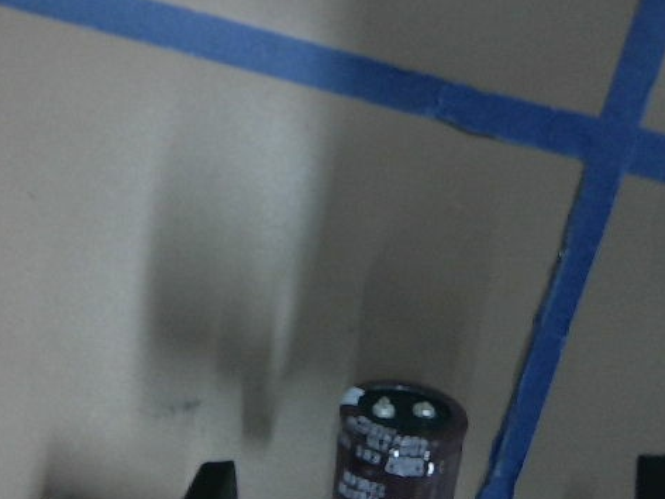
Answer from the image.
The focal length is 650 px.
Relative to the gripper, how far over to the left or right is the capacitor at <398, 482>? Use a full sentence.
For the fingers to line up with the capacitor at <398, 482>, the hand should shift 0.8 cm to the left.
